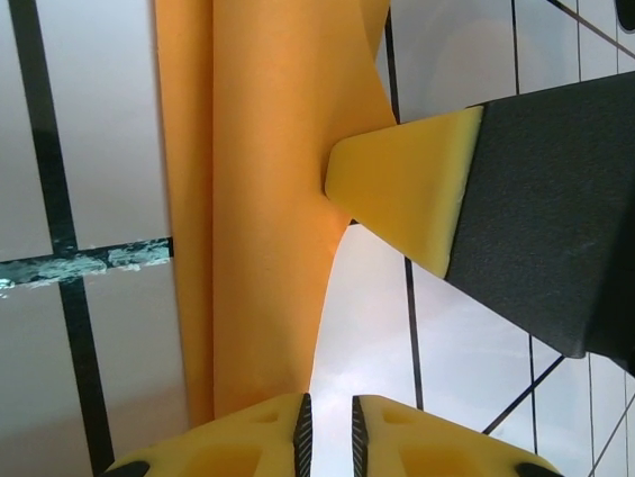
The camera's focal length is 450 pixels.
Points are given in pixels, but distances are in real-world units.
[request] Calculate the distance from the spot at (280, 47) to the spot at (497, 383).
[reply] ~17 centimetres
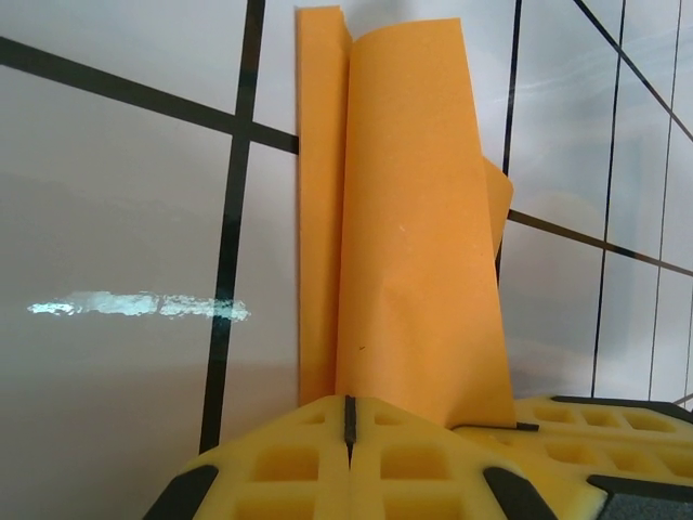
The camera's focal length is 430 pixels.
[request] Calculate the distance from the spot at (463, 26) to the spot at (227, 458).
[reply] ~13 centimetres
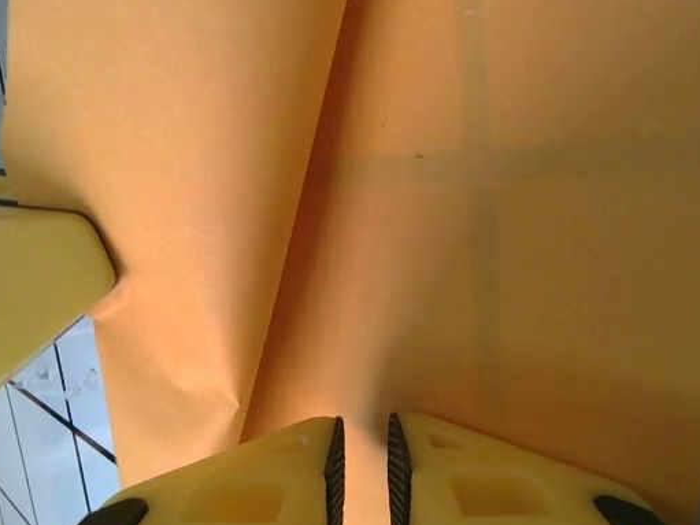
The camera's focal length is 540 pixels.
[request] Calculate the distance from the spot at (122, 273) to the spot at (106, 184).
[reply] ~2 centimetres
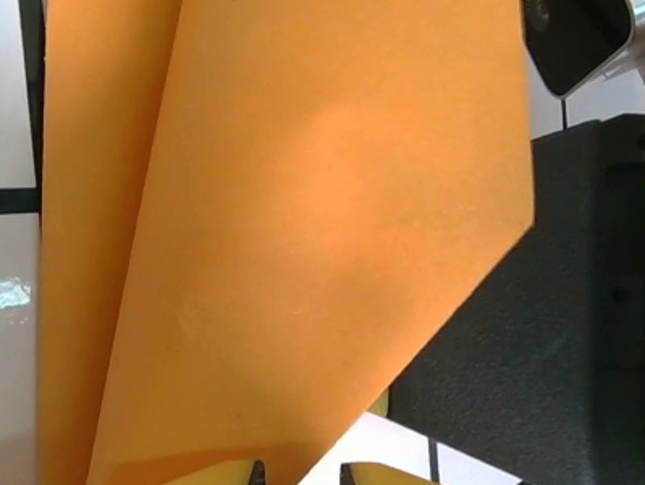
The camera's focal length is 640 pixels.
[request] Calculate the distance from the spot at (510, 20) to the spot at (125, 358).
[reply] ~8 centimetres
